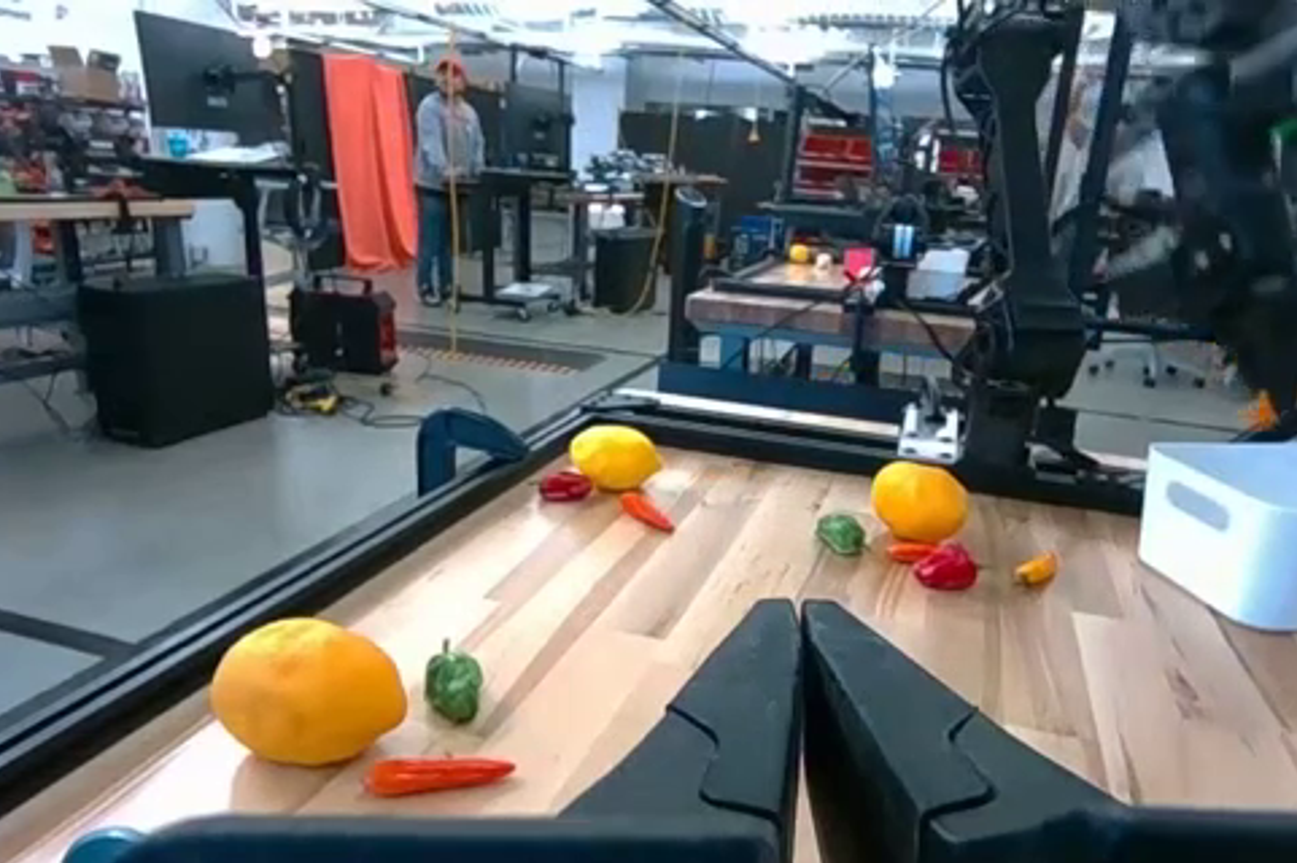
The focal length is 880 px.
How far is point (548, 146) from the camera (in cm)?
501.5
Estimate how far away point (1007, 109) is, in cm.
70.4
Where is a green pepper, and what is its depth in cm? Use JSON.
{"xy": [454, 670], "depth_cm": 39.7}
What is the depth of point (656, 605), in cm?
51.3
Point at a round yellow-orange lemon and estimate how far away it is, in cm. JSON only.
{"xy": [308, 697], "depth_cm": 34.0}
